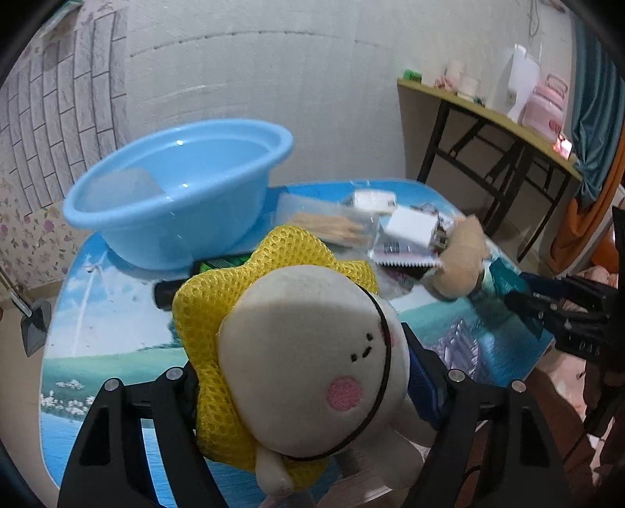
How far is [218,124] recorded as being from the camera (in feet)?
0.92

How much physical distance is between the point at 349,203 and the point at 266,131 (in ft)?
0.44

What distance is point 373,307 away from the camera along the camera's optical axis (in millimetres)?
83

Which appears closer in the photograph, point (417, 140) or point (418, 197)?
point (418, 197)

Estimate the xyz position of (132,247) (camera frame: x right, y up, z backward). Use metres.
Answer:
(-0.149, 0.011, -0.155)

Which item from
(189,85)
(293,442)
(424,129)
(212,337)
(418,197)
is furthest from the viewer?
(424,129)

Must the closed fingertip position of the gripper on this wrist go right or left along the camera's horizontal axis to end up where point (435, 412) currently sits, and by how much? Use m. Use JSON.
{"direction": "right", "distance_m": 0.040}

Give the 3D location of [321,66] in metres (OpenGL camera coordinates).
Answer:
(0.023, 0.582, -0.541)

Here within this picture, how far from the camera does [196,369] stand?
7.4 cm

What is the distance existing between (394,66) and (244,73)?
499 millimetres

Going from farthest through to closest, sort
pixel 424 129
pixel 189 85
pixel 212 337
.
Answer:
pixel 424 129, pixel 189 85, pixel 212 337

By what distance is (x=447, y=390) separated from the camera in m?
0.06

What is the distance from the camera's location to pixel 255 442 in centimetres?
6.5

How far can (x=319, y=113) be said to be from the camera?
66.0 cm

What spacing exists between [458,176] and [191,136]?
4.224ft

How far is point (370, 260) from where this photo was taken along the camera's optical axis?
0.18 m

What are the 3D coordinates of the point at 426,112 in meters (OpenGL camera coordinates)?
(0.452, 0.595, -0.747)

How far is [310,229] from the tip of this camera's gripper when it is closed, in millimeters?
111

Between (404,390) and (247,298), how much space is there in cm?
6.5

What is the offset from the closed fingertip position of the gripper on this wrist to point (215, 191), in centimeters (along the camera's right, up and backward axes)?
(-6.1, 7.8, -0.6)

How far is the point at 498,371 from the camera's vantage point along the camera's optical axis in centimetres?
14.5

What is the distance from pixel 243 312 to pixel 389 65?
88.8 centimetres

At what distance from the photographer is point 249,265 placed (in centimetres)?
9.5

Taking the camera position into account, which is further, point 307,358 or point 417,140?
point 417,140

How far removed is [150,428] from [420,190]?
45.8 centimetres

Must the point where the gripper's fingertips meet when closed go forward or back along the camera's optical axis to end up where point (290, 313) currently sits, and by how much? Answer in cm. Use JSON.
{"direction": "back", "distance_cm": 5.8}

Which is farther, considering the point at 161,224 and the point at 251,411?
the point at 161,224
